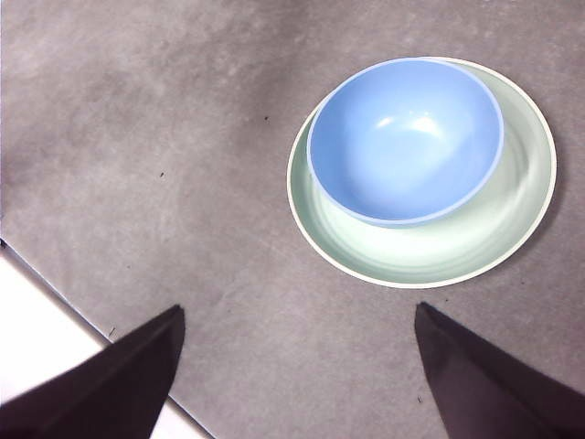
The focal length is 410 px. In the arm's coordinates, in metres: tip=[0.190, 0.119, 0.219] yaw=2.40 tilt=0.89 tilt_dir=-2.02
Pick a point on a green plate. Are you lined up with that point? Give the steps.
Green plate: at (448, 251)
Going straight down, the gripper lands at: (392, 380)
Offset right in the image ≈ 0.051 m
Offset up in the image ≈ 0.088 m
Image right, in the arm's axes = (cos(yaw), sin(yaw)) = (cos(2.40), sin(2.40)) = (-0.737, 0.675)
Image up, in the arm's axes = (-sin(yaw), cos(yaw)) = (-0.675, -0.737)
Move = offset right × image right + offset up × image up = 0.051 × (-0.737, 0.675) + 0.088 × (-0.675, -0.737) = (-0.097, -0.030) m
New position = tip + move = (0.190, 0.119) + (-0.097, -0.030) = (0.093, 0.089) m
Distance to move = √((-0.097)² + (-0.030)²) = 0.102 m
Lined up (within 0.02 m)? 0.102 ≥ 0.02, so no
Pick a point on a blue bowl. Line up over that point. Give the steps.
Blue bowl: at (405, 142)
Going straight down, the gripper lands at: (392, 380)
Offset right in the image ≈ 0.030 m
Offset up in the image ≈ 0.192 m
Image right, in the arm's axes = (cos(yaw), sin(yaw)) = (cos(2.40), sin(2.40)) = (-0.737, 0.675)
Image up, in the arm's axes = (-sin(yaw), cos(yaw)) = (-0.675, -0.737)
Move = offset right × image right + offset up × image up = 0.030 × (-0.737, 0.675) + 0.192 × (-0.675, -0.737) = (-0.152, -0.121) m
New position = tip + move = (0.190, 0.119) + (-0.152, -0.121) = (0.038, -0.002) m
Distance to move = √((-0.152)² + (-0.121)²) = 0.194 m
Lined up to begin with (within 0.02 m)? 0.194 ≥ 0.02, so no
